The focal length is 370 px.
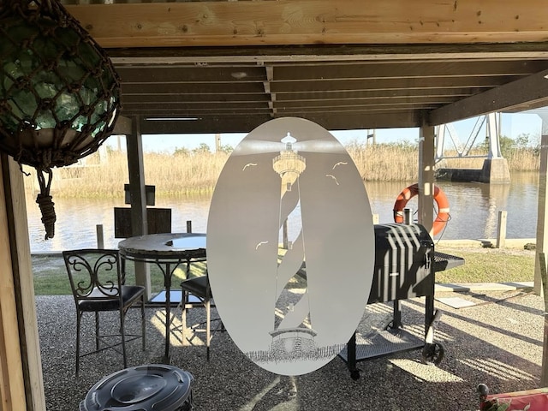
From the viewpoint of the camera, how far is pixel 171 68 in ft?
5.39

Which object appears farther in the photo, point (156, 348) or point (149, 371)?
point (156, 348)

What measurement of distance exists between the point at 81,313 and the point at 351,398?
2.00m

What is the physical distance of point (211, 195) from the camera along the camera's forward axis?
185cm

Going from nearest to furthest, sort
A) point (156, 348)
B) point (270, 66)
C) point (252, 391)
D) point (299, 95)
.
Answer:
point (270, 66)
point (299, 95)
point (252, 391)
point (156, 348)

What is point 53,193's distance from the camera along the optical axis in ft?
5.99

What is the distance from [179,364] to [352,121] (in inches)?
81.0

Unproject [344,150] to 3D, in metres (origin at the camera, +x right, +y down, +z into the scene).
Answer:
(0.36, -0.28, 1.87)

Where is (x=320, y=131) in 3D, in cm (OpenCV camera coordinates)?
(24, -37, 185)

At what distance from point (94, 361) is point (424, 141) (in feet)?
8.79

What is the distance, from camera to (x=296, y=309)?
187cm

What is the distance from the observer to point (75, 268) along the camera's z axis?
2.40 metres

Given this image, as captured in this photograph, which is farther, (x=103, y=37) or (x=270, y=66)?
(x=270, y=66)

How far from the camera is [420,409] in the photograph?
2217mm

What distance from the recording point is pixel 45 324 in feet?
9.00

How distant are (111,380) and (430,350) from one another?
87.7 inches

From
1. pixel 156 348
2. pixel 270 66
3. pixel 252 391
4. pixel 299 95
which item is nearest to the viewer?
pixel 270 66

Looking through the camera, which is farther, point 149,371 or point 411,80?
point 411,80

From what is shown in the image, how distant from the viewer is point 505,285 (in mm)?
2553

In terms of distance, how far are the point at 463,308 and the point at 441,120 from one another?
5.44 feet

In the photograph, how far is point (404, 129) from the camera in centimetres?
208

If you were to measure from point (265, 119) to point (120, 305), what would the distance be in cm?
169

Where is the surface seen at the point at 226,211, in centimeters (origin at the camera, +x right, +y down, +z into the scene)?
(-24, 3, 182)
